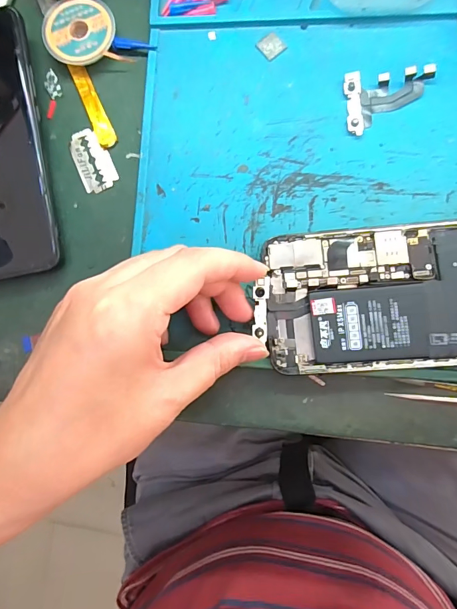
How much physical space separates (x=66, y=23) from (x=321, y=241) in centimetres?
21.0

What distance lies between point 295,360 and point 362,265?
0.063m

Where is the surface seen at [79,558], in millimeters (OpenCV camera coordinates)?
(-402, 677, 1051)

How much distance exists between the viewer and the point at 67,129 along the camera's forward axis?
234 mm

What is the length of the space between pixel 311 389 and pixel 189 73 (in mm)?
205

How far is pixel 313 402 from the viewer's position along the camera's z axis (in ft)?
0.700

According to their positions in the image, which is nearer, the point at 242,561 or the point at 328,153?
the point at 328,153

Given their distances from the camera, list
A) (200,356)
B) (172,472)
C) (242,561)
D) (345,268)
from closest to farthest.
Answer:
(200,356)
(345,268)
(242,561)
(172,472)

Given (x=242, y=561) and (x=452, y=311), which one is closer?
(x=452, y=311)

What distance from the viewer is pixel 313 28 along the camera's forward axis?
0.726 feet

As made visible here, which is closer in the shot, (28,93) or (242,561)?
(28,93)

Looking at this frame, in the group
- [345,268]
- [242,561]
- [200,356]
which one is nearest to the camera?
[200,356]

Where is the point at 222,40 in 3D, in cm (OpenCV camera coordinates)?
(-0.4, -16.5, 22.5)

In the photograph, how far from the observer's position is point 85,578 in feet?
3.472

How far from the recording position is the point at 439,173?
211mm

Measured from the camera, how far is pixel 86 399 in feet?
0.474

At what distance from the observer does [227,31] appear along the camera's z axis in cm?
22.5

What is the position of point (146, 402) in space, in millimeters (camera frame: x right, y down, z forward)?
(-35, 40, 160)

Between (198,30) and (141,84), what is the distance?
0.161 feet

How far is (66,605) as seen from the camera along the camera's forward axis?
103.4cm

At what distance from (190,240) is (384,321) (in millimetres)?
117

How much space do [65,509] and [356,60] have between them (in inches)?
46.50

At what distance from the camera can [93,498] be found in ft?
3.527
